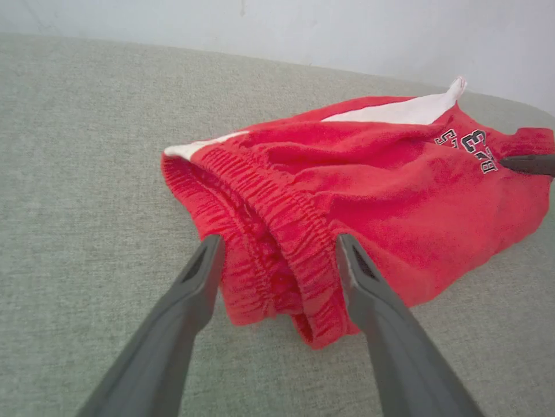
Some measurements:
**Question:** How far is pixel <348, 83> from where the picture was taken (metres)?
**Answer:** 0.313 m.

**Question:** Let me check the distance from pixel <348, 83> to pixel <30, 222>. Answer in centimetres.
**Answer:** 29.9 cm.

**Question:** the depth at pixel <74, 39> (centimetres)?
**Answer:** 25.7 cm.

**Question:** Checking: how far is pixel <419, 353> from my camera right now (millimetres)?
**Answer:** 60 mm.

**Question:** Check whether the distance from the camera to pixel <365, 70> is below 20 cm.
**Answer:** No.

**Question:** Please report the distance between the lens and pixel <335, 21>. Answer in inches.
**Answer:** 16.7 in.

